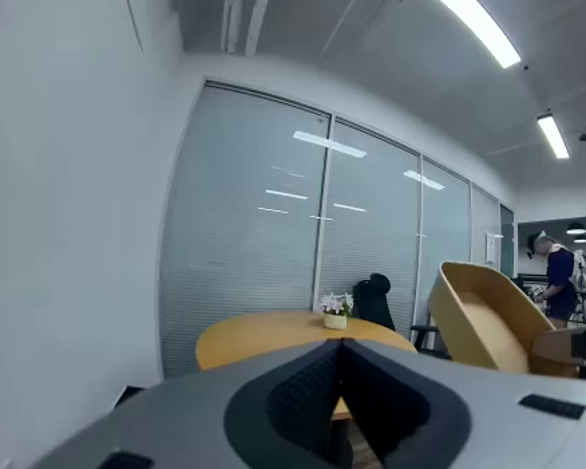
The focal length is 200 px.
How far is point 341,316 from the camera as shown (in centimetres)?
99.7

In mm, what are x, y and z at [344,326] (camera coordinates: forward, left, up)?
(994, -263, -496)

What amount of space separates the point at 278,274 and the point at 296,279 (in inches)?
5.09

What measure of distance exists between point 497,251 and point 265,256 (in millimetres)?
3422

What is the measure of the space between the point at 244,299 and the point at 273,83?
5.297ft

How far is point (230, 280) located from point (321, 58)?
2.033m

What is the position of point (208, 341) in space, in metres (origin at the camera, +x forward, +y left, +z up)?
(0.752, 0.356, -0.418)

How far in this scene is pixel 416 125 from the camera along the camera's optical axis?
70.56 inches

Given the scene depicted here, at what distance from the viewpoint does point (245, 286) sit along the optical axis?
1318 mm

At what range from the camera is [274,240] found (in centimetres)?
138.3

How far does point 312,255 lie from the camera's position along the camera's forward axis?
143.9 centimetres

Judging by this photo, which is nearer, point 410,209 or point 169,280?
point 169,280

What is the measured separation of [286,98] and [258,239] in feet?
3.552

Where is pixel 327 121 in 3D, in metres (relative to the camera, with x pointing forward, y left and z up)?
(1.530, -0.248, 0.933)

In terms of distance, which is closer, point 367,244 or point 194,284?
point 194,284

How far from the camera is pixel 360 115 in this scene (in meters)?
1.609

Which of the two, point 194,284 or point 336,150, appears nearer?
point 194,284

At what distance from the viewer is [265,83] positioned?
141.0 cm

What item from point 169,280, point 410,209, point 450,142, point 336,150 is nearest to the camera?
point 169,280

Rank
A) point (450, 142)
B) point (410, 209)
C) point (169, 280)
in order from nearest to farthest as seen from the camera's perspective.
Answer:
point (169, 280), point (410, 209), point (450, 142)

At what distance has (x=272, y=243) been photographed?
1378 mm

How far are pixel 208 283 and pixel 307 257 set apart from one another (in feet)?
2.229

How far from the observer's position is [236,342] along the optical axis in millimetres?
773
